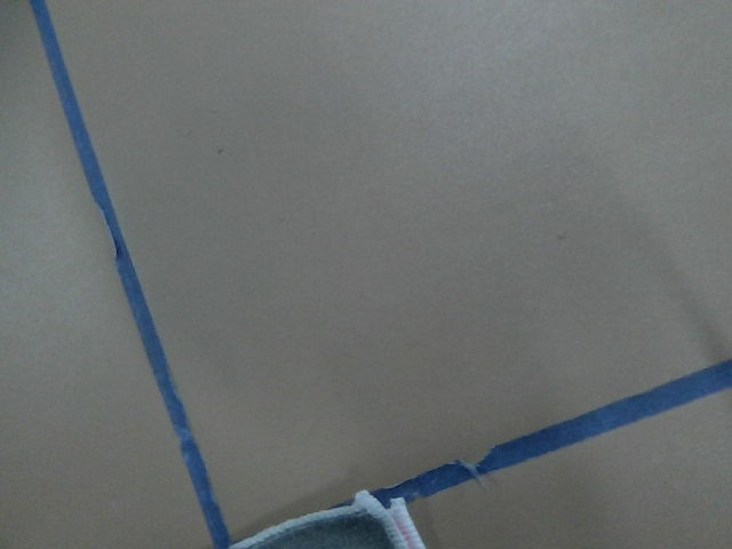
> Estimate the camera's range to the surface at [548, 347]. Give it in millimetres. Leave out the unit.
229
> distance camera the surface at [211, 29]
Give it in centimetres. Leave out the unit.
28.3
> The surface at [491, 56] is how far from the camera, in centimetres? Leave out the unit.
24.3
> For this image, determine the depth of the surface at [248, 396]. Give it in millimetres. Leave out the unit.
264
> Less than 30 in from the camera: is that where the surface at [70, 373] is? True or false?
True.
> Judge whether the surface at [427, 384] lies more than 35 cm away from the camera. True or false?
False.
